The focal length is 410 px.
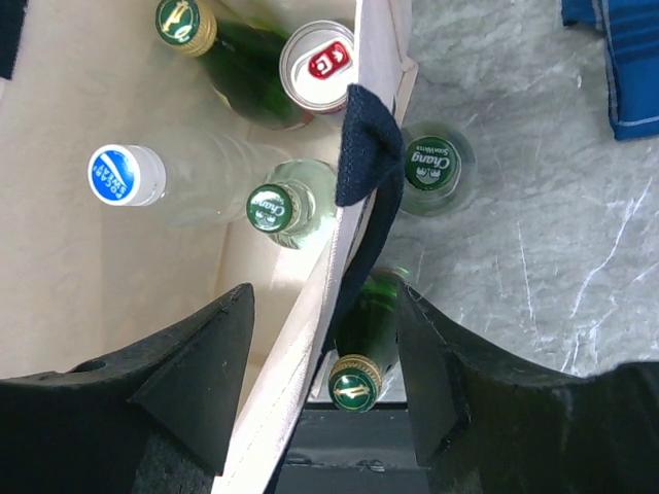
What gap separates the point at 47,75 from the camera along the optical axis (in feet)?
0.590

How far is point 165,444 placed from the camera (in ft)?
0.246

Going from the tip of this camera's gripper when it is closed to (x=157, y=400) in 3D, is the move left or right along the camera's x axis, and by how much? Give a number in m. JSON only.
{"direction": "left", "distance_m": 0.027}

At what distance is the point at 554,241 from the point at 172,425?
35.6 centimetres

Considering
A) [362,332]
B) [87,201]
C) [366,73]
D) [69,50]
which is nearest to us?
[366,73]

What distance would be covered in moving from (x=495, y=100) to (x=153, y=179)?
28.6 centimetres

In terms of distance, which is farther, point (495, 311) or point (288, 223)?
point (495, 311)

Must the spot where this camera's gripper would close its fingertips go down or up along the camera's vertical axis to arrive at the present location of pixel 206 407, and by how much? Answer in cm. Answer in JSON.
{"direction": "down", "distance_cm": 2.1}

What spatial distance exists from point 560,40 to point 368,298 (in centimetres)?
26.6

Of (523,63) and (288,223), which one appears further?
(523,63)

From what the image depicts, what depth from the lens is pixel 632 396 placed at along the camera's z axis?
0.034m

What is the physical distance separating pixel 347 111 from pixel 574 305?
332mm

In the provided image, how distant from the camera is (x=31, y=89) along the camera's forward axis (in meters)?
0.176

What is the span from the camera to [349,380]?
20.8 centimetres

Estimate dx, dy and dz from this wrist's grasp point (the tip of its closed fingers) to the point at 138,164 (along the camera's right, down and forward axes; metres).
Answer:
(-0.090, -0.057, 0.043)

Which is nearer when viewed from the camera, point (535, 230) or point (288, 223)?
point (288, 223)

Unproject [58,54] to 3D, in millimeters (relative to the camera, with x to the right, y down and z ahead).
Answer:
(-126, -86, 181)

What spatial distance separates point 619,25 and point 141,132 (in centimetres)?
34.2

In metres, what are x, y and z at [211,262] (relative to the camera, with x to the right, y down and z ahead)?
(-0.123, 0.018, 0.397)

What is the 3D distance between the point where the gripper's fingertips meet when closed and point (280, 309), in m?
0.272

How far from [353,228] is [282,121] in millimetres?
223

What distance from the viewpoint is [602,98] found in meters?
0.330

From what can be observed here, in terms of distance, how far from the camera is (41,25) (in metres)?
0.170

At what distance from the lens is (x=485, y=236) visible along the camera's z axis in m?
0.364

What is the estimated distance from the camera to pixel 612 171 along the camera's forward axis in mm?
336

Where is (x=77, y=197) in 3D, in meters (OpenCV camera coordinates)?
(-0.144, -0.026, 0.223)

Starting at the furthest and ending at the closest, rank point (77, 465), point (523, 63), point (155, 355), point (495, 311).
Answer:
point (495, 311) > point (523, 63) > point (155, 355) > point (77, 465)
